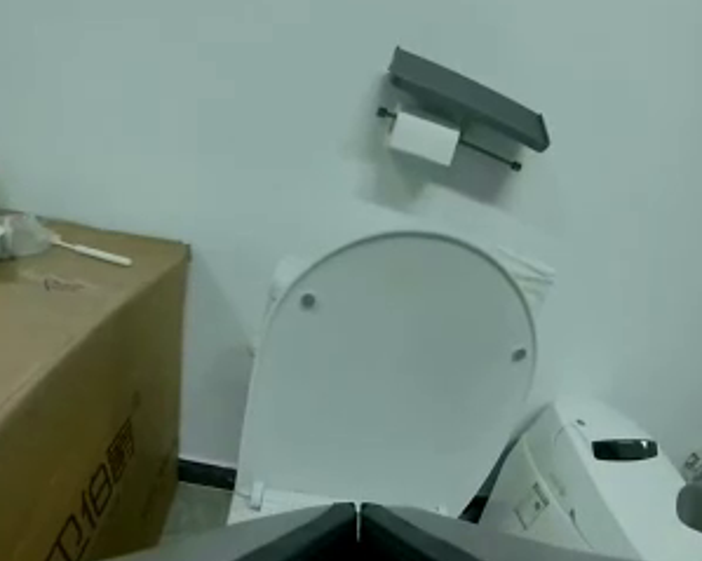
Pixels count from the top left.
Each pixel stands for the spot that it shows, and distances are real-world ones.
(1) I'm wondering how far the spot at (x=618, y=90) is from the spot at (x=315, y=489).
Solution: 36.8 in
(2) i need the depth for the spot at (x=534, y=205)
Solution: 26.6 in
(3) I'd like the distance from the camera to the spot at (x=257, y=280).
Solution: 26.9 in
(4) How far is the spot at (x=231, y=64) from where the picture was taken?
Solution: 21.7 in
(5) Work out how far the spot at (x=419, y=327) is from the camera's viewpoint.
Solution: 16.0 in
(6) Compute the norm of the vector from the spot at (x=419, y=327) to the spot at (x=383, y=137).
Solution: 14.8 in
(7) Please estimate how far the spot at (x=257, y=280) lies from the spot at (x=231, y=64).
Solution: 15.5 in
(8) Range to the spot at (x=618, y=90)?
Solution: 23.5 in
